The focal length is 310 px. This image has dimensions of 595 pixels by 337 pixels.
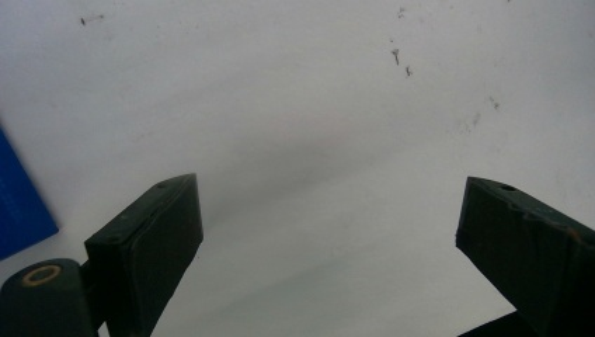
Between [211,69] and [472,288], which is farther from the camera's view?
[472,288]

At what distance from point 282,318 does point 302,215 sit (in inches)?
2.27

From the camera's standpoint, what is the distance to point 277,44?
0.145m

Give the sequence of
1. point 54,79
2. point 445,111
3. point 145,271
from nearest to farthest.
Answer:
1. point 145,271
2. point 54,79
3. point 445,111

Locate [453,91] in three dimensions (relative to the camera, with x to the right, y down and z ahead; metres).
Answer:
(0.082, -0.040, 0.159)

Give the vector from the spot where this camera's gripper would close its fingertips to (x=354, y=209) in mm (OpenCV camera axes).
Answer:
(20, 14, 47)

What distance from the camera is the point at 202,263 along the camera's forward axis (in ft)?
0.507

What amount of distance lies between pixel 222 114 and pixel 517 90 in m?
0.156

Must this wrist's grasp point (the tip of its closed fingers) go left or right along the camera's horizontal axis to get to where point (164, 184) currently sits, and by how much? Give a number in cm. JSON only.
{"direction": "left", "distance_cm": 4.9}

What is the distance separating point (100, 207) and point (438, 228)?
0.572 ft

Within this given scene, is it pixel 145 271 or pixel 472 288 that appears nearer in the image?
pixel 145 271

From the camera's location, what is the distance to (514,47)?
159 millimetres

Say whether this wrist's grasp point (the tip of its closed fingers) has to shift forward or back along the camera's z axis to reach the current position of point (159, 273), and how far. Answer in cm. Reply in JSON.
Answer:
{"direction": "back", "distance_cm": 4.2}

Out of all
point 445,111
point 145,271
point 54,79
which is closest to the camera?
point 145,271

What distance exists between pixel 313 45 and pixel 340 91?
0.026m

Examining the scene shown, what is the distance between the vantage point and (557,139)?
0.170 m

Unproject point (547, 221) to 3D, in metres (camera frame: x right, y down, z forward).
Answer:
(0.052, 0.011, 0.062)

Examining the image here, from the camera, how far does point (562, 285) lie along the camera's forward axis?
59 millimetres

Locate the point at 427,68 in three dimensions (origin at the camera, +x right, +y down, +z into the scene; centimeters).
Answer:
(6.6, -5.2, 15.5)

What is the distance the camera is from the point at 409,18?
5.93 inches

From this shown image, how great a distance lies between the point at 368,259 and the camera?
165 mm

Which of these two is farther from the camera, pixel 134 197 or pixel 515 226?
pixel 134 197

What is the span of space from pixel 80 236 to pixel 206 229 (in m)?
0.059

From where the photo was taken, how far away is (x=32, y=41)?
132mm

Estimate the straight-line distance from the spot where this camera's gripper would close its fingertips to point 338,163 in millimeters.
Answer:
45

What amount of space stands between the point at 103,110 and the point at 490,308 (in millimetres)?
235

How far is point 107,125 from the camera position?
0.460ft
